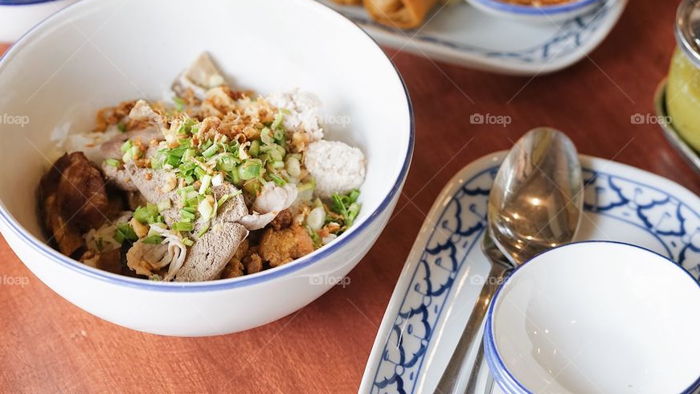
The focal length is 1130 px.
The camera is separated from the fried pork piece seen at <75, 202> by 0.41 meters.
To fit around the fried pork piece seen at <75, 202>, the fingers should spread 0.04 meters.
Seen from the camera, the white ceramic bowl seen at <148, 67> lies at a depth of 0.45 meters.
